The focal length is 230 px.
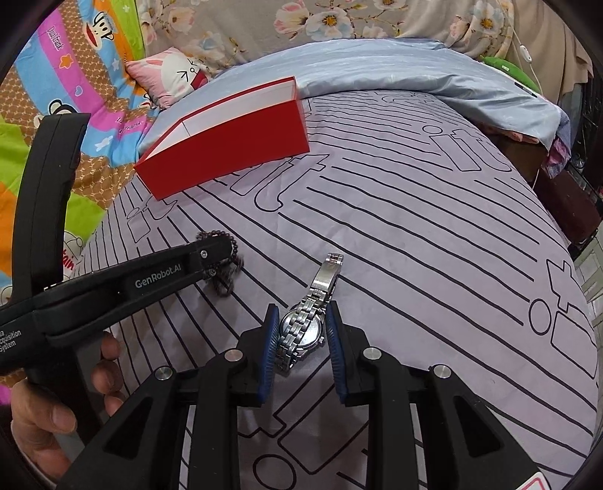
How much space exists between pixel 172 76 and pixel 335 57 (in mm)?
716

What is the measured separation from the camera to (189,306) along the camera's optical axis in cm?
16.7

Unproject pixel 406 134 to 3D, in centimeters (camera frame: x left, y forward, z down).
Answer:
(-12.3, 23.4, -14.3)

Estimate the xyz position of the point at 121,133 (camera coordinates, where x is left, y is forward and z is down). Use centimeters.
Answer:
(57.6, 49.7, -38.2)

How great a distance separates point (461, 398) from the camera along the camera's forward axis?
0.164 ft

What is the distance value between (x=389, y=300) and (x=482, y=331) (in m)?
0.07

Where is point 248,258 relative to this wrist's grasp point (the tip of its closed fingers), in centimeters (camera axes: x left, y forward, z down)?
(4.4, 5.1, -3.3)

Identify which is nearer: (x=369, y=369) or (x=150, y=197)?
(x=369, y=369)

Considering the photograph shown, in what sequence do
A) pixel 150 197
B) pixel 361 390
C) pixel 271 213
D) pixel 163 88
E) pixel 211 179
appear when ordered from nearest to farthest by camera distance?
pixel 361 390
pixel 271 213
pixel 211 179
pixel 150 197
pixel 163 88

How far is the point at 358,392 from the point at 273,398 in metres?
0.07

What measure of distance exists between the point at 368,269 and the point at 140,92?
1155 mm

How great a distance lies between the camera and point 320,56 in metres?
0.64

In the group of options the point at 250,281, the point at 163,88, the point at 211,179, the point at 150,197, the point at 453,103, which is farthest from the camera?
the point at 163,88

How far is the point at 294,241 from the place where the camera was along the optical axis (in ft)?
0.58

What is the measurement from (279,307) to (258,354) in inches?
2.74

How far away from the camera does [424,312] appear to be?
121mm

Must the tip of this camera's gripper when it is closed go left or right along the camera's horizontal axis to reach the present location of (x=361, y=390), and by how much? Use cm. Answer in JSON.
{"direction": "right", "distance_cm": 1.8}

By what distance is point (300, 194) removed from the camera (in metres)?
0.21

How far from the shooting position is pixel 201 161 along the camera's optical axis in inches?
9.79

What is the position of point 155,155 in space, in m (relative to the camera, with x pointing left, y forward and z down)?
(0.184, 0.229, -0.121)

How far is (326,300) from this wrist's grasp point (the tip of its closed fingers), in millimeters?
17

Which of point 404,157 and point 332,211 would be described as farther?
point 404,157

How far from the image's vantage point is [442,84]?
315mm

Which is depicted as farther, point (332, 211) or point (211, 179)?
point (211, 179)

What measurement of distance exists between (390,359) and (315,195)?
16.1 cm

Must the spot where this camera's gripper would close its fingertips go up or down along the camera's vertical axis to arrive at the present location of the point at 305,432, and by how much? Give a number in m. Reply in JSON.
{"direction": "down", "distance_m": 0.058}

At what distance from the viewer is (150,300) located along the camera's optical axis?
79mm
